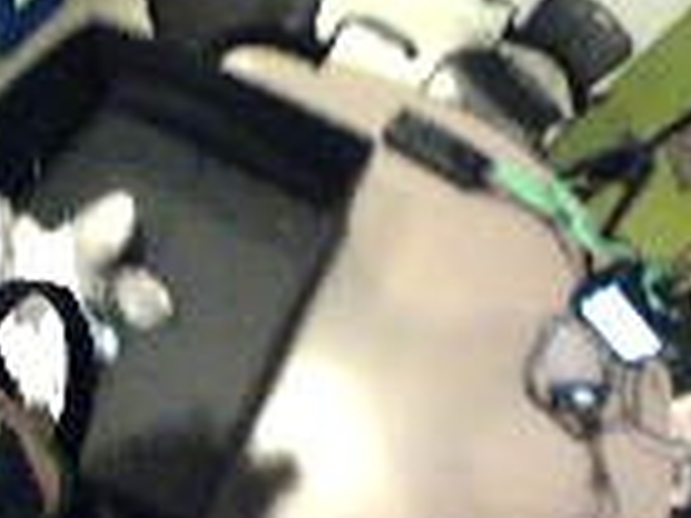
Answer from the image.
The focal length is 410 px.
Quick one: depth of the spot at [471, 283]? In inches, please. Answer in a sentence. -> The range from the camera to the spot at [471, 283] is 18.9in.
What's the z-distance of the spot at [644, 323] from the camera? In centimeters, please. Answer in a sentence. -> The z-distance from the camera to the spot at [644, 323] is 38.4cm.
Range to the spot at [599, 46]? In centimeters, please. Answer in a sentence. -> The spot at [599, 46] lies at roughly 123.5cm from the camera.
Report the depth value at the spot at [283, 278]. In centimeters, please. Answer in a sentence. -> In camera coordinates, the spot at [283, 278] has a depth of 39.5cm.
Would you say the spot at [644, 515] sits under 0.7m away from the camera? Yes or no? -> Yes.
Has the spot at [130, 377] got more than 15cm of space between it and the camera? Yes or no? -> Yes.
